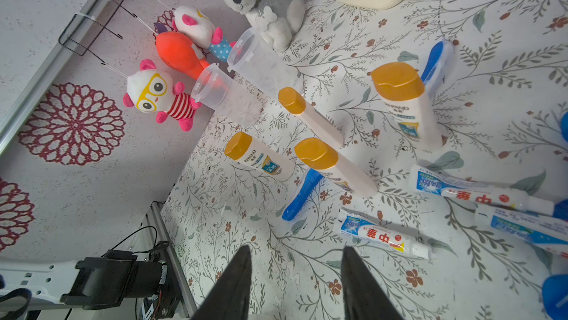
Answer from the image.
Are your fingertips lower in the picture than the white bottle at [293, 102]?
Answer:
Yes.
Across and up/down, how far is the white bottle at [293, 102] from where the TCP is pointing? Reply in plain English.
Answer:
0.5 cm to the left and 1.1 cm up, then it's aligned.
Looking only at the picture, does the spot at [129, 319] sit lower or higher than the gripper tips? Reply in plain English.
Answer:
The spot at [129, 319] is lower in the picture.
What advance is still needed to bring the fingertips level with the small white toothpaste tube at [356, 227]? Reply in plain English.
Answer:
11.8 cm from the fingertips.
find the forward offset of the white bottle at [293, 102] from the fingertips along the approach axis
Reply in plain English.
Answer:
Close to 17.7 cm.
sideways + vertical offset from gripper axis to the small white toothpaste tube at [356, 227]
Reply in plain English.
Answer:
The sideways and vertical offset from the gripper's axis to the small white toothpaste tube at [356, 227] is 7.0 cm to the right and 11.1 cm down.
